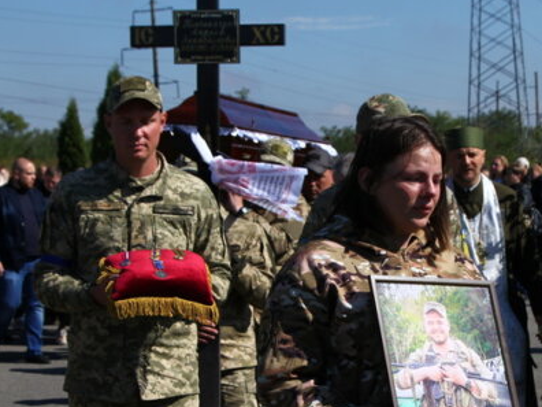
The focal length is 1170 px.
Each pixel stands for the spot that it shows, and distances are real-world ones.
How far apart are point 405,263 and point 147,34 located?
10.8 meters

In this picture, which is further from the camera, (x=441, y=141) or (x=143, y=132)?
(x=143, y=132)

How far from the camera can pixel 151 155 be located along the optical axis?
509cm

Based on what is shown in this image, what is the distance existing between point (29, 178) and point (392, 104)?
30.0 ft

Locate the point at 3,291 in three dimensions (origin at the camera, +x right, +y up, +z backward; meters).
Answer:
(-3.14, -1.03, -13.85)

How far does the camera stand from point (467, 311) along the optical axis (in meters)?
3.19

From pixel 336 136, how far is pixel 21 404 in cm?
3203

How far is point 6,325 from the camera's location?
541 inches

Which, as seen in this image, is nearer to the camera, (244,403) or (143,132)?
(143,132)

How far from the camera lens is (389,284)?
10.1ft

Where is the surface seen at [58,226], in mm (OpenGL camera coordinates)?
(-909, -102, -5052)

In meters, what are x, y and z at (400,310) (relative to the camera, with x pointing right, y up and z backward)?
(0.34, -0.28, -3.07)

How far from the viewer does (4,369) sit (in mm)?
13044

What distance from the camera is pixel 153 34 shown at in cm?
1360

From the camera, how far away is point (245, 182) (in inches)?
255

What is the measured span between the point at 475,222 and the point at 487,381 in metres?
3.52

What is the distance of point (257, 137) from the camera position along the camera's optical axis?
13538 mm

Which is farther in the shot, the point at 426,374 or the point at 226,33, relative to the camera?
the point at 226,33

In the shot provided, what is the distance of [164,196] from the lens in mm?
5046

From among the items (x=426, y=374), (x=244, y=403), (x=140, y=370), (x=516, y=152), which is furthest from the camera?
(x=516, y=152)

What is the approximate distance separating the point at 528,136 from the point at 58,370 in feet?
135

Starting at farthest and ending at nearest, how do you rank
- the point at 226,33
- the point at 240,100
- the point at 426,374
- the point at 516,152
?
the point at 516,152 → the point at 240,100 → the point at 226,33 → the point at 426,374

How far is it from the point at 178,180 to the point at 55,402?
6.44 m
